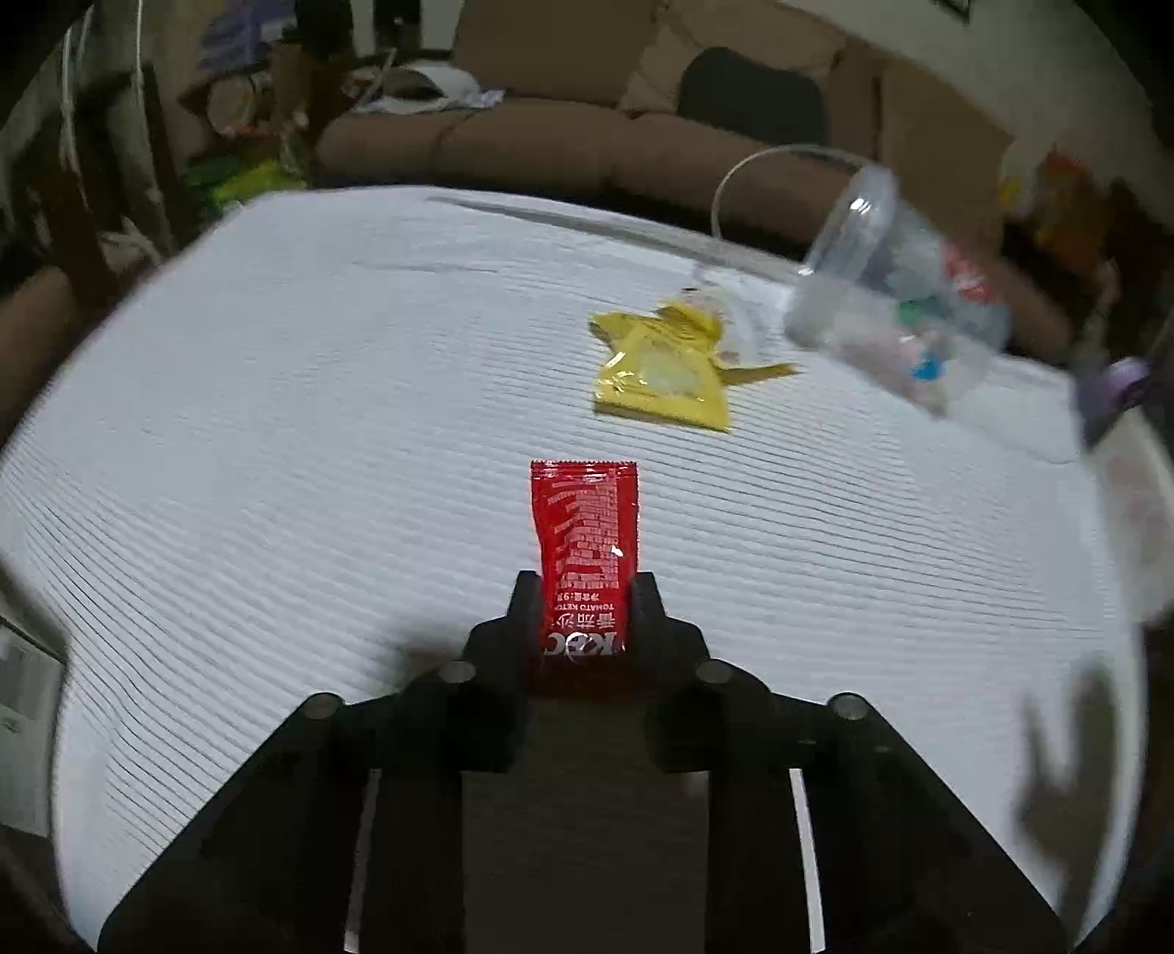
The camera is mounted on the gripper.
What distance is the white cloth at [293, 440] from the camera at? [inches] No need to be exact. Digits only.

6

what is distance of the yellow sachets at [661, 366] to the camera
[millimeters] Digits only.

181

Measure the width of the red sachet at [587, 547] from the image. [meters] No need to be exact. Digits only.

0.03

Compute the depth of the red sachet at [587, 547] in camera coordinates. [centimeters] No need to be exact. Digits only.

13

